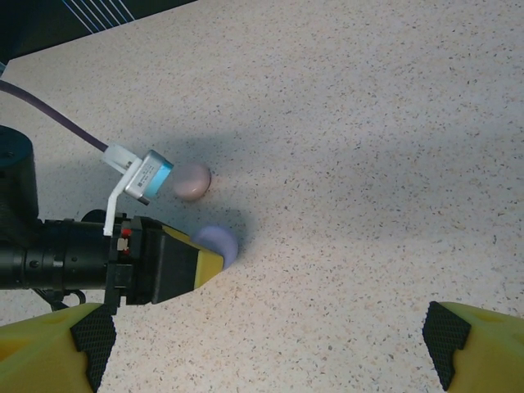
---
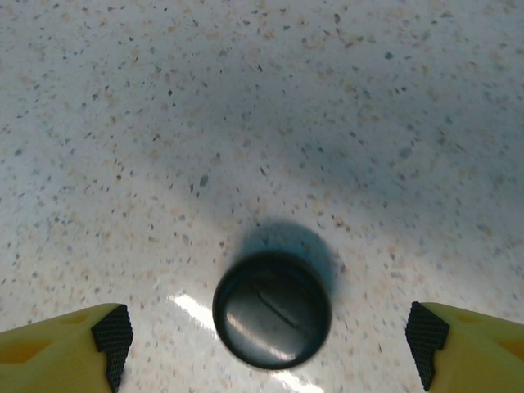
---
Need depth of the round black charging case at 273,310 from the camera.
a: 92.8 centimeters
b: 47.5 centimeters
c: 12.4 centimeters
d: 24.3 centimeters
c
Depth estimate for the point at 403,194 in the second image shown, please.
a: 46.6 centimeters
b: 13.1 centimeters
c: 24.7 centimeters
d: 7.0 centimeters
b
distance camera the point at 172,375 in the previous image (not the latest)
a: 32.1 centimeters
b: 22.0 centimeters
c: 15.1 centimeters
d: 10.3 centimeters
a
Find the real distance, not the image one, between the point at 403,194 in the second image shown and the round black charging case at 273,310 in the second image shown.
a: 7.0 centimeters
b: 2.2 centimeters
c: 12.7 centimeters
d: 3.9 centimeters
a
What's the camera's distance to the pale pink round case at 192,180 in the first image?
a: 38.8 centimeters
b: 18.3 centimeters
a
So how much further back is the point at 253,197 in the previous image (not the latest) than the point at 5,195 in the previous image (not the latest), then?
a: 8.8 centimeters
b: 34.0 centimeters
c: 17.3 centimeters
c
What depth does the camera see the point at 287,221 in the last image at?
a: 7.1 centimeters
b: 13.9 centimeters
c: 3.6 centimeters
b
